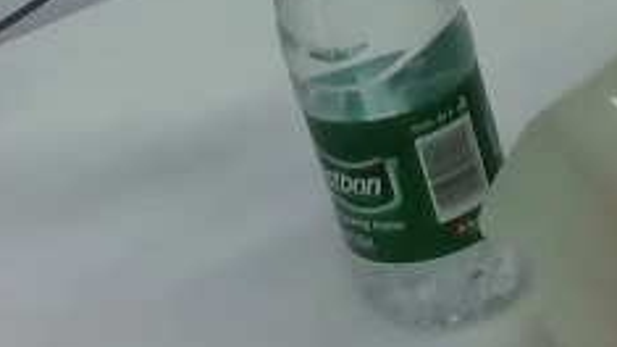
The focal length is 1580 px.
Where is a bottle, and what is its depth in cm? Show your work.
Pixel: (376, 35)
Edge pixels: (313, 139), (481, 85)
Span in the image = √((481 - 313)² + (139 - 85)²) = 176 px
Actual span ≈ 5.6 cm
Distance from the camera = focal length × actual span / span in the image = 1580 × 5.6 / 176 = 50.3 cm
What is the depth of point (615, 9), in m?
0.72
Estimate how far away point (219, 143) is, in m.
0.70
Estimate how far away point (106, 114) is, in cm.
76.8
